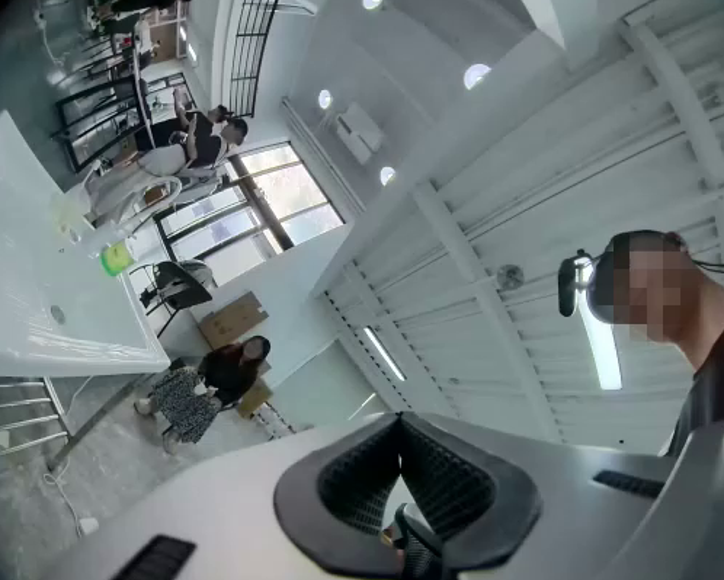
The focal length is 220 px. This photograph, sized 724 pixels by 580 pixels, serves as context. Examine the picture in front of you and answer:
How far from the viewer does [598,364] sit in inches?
39.21

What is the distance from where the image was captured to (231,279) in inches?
179.93

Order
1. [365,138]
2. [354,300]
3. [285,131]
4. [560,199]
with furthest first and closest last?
[285,131] → [365,138] → [354,300] → [560,199]

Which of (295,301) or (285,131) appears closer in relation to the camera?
(295,301)

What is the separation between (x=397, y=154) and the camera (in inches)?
204.32

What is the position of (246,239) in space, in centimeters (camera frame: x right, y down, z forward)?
(-290.9, -129.3, 532.9)

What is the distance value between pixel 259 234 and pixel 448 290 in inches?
197.30

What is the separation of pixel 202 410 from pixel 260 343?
73.5cm

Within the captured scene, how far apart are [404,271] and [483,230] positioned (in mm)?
1195

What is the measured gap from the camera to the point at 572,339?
1393 millimetres

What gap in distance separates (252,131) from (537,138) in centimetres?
721.9

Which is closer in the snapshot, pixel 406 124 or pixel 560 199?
pixel 560 199

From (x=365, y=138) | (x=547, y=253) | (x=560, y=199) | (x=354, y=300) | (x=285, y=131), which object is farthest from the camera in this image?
(x=285, y=131)

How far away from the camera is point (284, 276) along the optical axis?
5078mm

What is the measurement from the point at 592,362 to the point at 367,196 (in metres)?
6.04

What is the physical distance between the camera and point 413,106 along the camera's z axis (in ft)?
13.96

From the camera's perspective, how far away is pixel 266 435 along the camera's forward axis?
13.191 feet

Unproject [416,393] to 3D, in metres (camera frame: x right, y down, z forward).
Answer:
(1.087, 2.138, 4.125)

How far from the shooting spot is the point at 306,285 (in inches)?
206.95

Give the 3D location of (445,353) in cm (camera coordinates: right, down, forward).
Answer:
(120.1, 92.8, 293.5)

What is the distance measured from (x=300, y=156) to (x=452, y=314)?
6518mm

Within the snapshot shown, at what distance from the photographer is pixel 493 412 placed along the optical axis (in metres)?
2.74
